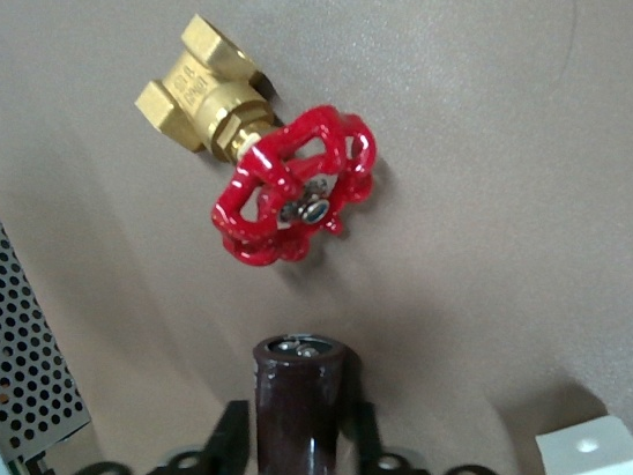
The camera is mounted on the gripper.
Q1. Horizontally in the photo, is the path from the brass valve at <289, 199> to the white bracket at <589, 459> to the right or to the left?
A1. Right.

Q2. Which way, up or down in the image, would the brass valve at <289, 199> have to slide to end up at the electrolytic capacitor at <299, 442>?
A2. Down.

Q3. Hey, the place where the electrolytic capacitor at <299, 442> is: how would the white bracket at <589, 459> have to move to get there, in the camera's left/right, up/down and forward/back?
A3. Left: 82 millimeters, up: 1 millimeter and forward: 10 millimeters.

